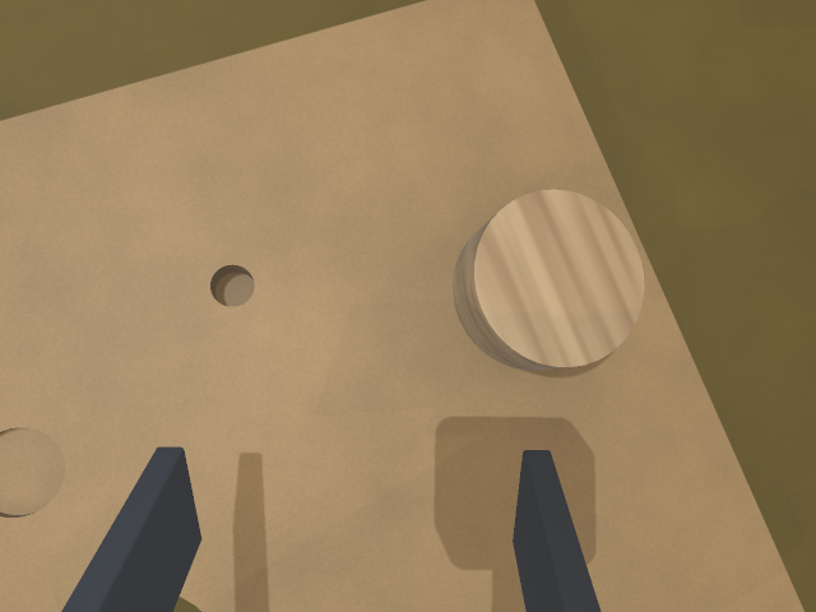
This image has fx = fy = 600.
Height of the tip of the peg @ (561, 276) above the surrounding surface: 22 millimeters
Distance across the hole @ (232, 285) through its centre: 11 millimeters
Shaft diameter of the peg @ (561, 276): 46 millimeters
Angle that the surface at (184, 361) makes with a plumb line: 90°
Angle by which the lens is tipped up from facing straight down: 13°
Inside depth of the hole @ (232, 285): 10 millimeters
